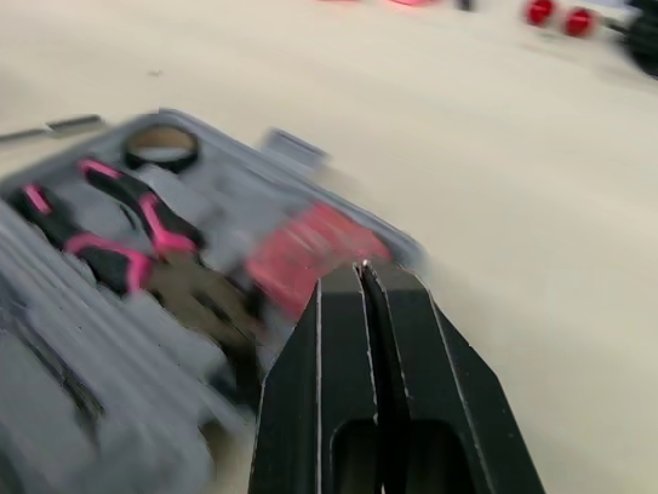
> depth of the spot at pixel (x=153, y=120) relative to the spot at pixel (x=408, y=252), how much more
~0.057 m.
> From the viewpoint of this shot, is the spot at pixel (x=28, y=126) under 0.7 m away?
Yes.
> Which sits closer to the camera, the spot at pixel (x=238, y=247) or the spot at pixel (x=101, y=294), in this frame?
The spot at pixel (x=101, y=294).
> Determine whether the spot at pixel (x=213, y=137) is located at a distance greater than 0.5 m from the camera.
No.
